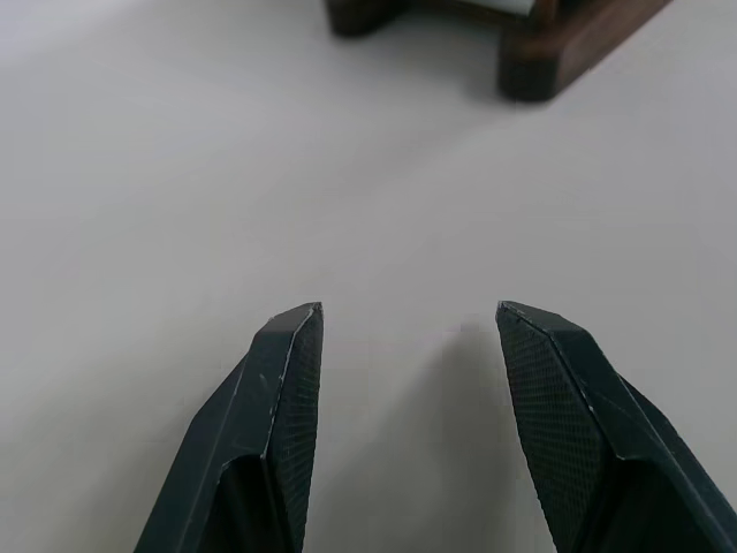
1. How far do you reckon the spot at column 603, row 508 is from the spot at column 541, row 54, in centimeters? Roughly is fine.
15
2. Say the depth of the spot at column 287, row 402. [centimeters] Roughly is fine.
7
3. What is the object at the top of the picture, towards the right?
It is a dark brown object, apparently wooden, of which only the lower part is visible.
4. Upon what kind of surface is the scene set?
A plain, light grey or whitish surface
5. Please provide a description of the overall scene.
Two dark gripper fingers with textured inner faces extend into view from the bottom of the picture, with an open space between them. Beyond them lies a plain, pale surface with soft shadows. A dark brown object that appears to be wooden is partly visible at the top edge.
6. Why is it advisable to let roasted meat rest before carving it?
Resting allows the meat to retain more of its juices when it is carved.
